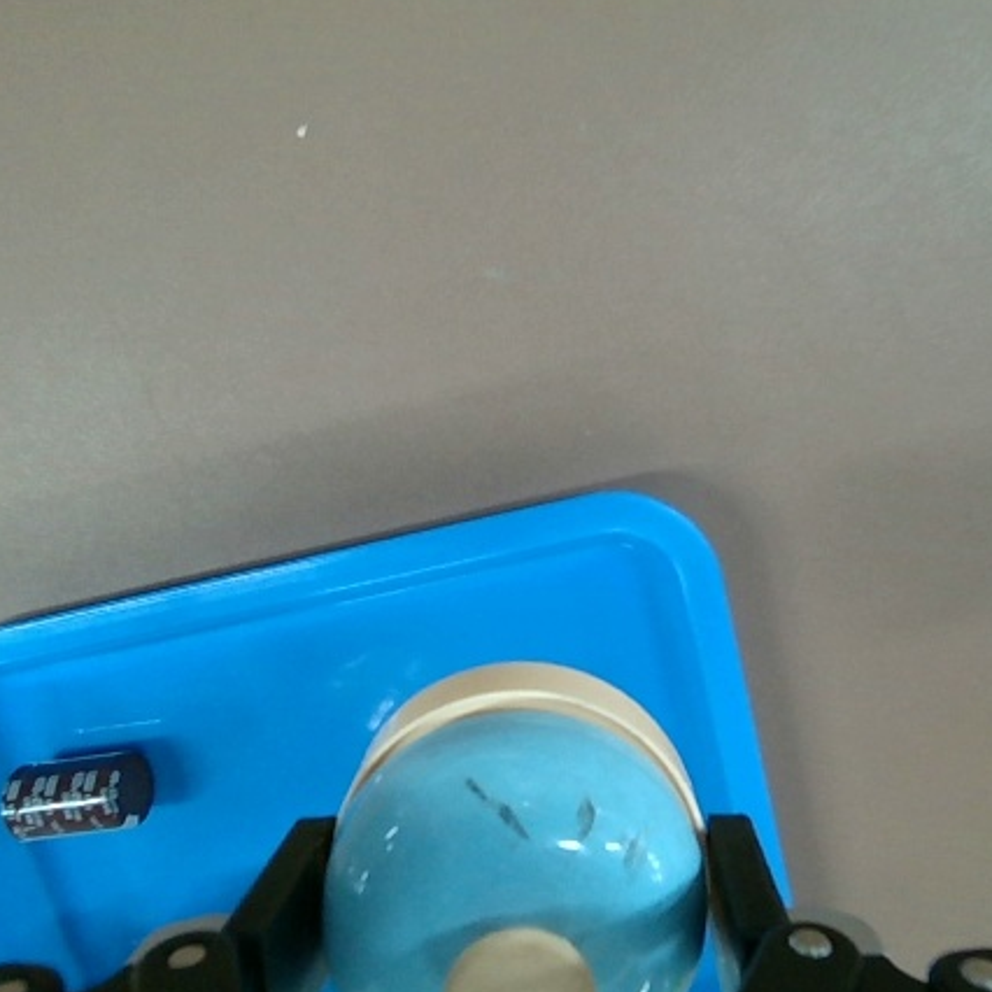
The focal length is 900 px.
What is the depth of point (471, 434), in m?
0.332
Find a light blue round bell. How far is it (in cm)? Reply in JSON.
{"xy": [520, 895], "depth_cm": 11.7}
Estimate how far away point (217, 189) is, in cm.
31.9
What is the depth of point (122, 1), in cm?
30.8
